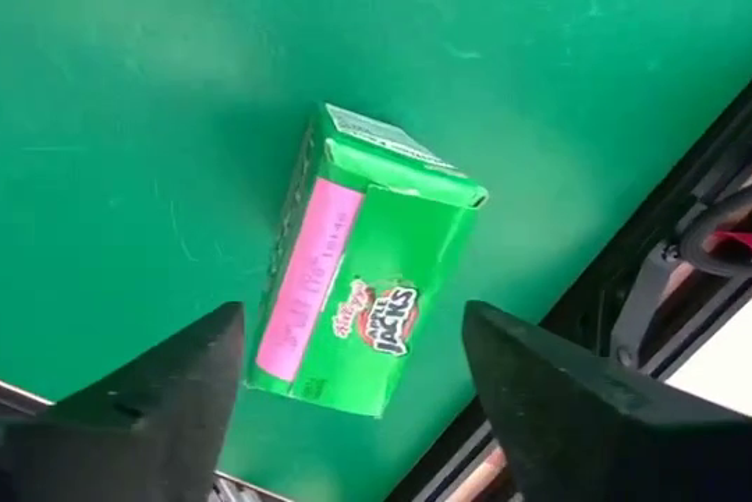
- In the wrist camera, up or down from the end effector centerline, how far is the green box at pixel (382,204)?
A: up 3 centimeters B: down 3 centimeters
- A
